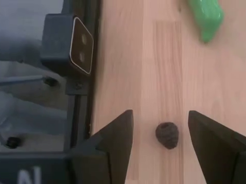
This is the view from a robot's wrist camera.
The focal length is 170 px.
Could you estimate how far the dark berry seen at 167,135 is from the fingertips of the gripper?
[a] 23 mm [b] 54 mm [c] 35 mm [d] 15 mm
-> [b] 54 mm
